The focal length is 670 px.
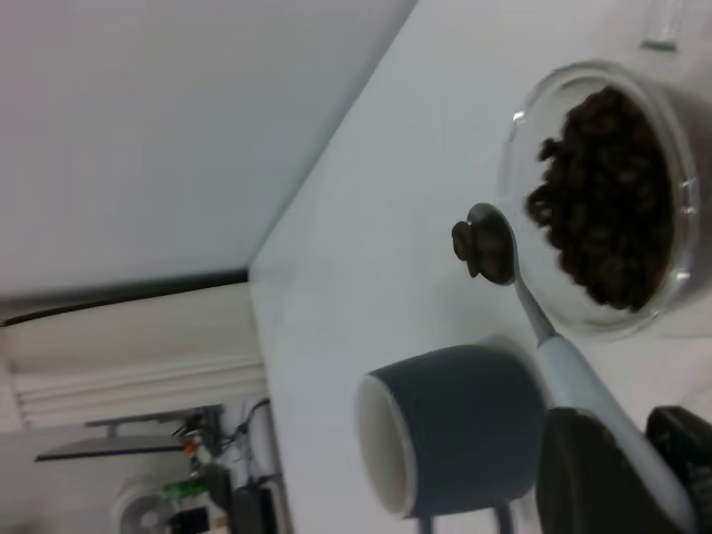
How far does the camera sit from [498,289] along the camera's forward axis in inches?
15.67

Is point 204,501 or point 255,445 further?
point 204,501

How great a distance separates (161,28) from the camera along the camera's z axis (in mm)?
442

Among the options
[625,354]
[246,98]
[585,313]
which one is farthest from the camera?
[246,98]

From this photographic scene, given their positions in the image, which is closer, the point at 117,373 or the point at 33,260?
the point at 33,260

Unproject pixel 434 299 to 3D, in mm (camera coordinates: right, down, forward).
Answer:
(59, 19, 472)

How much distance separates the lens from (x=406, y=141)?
1.593 feet

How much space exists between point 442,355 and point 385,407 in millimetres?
45

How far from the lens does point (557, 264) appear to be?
24.2cm

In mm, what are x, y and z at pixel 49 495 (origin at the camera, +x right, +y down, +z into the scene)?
(-1171, 870, 2663)

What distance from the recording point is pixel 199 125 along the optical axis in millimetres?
569

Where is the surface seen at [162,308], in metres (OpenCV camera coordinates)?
(-0.258, 0.049, 0.937)

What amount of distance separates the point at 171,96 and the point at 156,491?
2.431m

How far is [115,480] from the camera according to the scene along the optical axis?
2.748m

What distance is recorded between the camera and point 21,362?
33.92 inches

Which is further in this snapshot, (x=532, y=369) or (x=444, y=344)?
(x=444, y=344)

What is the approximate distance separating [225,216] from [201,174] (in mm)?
119

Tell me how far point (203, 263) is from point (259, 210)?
0.184m

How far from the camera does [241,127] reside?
0.586 meters

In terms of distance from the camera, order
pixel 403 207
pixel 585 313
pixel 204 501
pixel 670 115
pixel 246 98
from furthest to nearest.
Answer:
pixel 204 501
pixel 246 98
pixel 403 207
pixel 585 313
pixel 670 115

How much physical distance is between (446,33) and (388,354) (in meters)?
0.255

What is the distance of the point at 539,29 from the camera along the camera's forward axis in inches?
13.42

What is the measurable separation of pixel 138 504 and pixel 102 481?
8.20 inches
